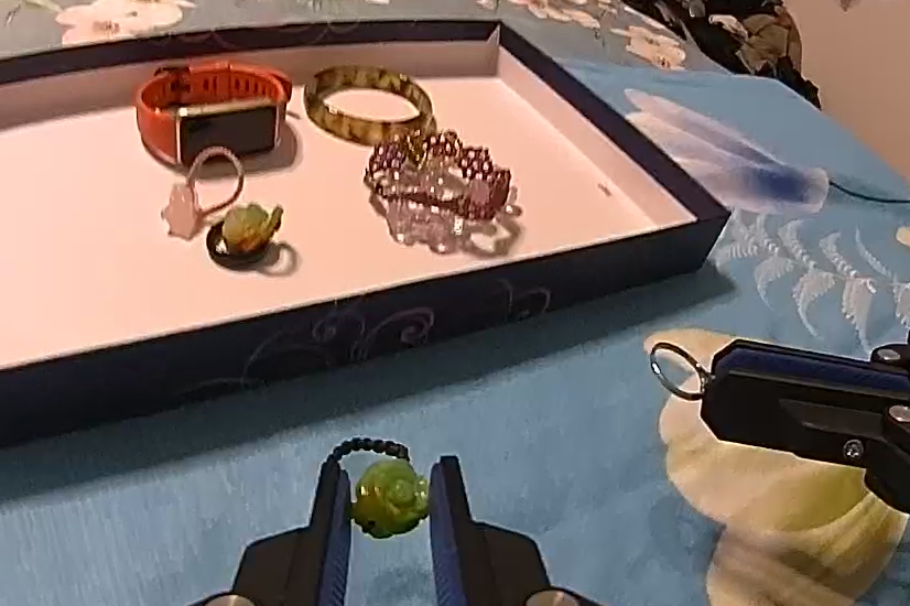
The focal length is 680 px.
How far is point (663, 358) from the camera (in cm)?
23.5
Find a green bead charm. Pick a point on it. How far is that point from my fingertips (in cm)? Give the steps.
Where the fingertips would meet: at (384, 485), depth ≈ 13.1 cm
Green bead charm: at (391, 498), depth ≈ 12.5 cm
Forward = object depth - fingertip depth = 12.5 - 13.1 = -0.6 cm
Right of the fingertips ≈ 0.1 cm
Down from the fingertips ≈ 0.1 cm
Straight-line distance = √(forward² + right² + down²) = √((-0.6)² + 0.1² + 0.1²) = 0.6 cm
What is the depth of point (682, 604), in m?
0.17
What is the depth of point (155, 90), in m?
0.28
